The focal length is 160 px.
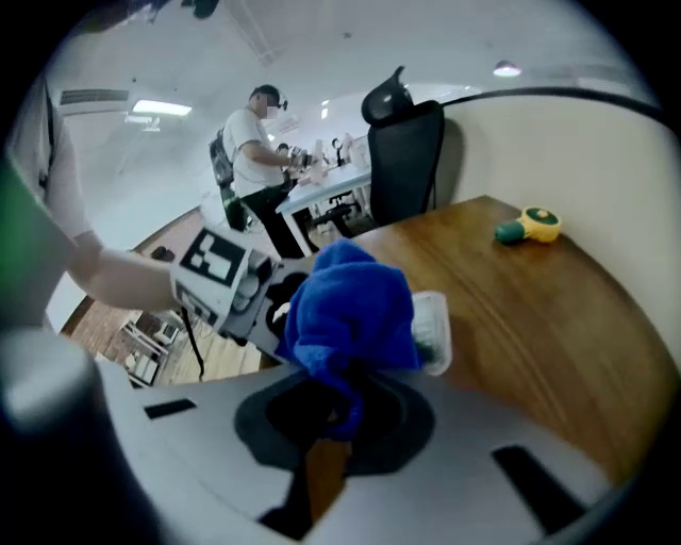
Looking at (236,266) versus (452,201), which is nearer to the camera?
(236,266)

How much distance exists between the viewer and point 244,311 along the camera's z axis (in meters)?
0.151

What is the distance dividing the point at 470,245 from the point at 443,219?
110 millimetres

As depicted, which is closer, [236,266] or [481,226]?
[236,266]

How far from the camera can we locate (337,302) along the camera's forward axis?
0.098 metres

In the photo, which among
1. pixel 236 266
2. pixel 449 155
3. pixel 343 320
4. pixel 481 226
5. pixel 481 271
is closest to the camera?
pixel 343 320

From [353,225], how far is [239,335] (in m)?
2.256

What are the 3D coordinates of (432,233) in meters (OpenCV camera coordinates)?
(0.184, -0.084, 0.298)

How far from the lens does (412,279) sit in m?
0.236

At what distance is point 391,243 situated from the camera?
0.322 metres

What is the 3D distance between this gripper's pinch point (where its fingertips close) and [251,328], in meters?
0.099

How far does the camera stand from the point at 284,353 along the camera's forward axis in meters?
0.158

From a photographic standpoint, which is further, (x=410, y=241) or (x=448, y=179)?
(x=448, y=179)

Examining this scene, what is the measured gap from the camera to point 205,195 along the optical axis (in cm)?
305.7

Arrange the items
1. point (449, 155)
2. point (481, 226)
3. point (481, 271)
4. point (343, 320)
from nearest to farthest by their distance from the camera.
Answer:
point (343, 320), point (481, 271), point (481, 226), point (449, 155)

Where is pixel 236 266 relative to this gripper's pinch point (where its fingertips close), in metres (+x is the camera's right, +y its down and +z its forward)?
(-0.098, -0.061, 0.036)

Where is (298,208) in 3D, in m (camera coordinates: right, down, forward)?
(-0.309, -0.465, 1.055)

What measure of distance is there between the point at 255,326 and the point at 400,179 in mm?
674

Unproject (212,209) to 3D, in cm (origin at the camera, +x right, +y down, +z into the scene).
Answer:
(-331.5, -166.3, 325.6)

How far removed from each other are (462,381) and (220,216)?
4993 mm

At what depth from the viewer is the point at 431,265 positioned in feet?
0.792

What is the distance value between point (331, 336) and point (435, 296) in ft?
0.451

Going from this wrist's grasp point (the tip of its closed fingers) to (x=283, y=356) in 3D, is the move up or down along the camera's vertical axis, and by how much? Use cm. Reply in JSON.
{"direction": "down", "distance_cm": 3.5}

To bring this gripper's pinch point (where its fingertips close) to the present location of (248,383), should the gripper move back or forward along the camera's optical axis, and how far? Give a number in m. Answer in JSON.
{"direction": "back", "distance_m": 0.049}

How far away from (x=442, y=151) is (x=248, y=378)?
742 mm

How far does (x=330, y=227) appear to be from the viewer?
7.982 ft

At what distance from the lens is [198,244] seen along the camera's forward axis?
0.397 feet
